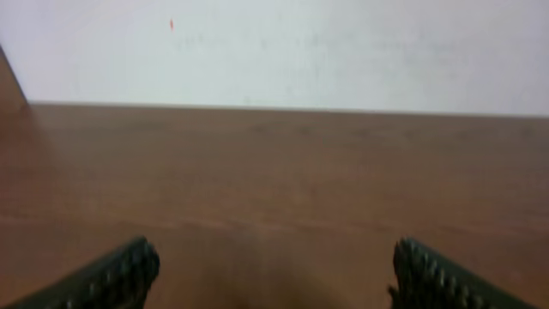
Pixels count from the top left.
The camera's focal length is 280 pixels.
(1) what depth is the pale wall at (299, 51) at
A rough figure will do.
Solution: ~55cm
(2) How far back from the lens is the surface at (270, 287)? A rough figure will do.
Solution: ~26cm
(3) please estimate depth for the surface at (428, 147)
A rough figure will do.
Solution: ~48cm
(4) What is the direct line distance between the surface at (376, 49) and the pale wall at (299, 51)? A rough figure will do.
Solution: ~15cm
